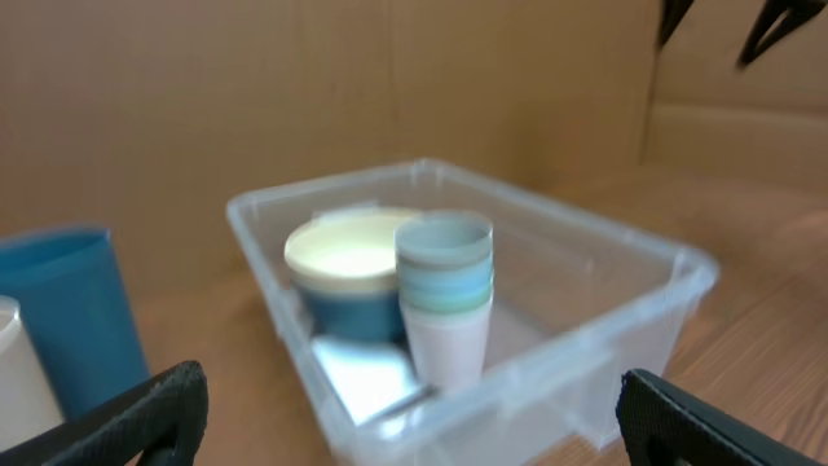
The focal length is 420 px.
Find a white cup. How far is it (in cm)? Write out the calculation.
Location: (446, 337)
Endpoints: (411, 347), (486, 346)
Size in pixels = sqrt((486 - 411)**2 + (347 - 346)**2) = 75 px
Physical size ~ 6.1 cm
Depth = focal length * physical size / size in pixels = 420 * 6.1 / 75 = 34.2 cm
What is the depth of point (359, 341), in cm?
41.8
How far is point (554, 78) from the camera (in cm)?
80.9
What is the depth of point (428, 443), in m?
0.202
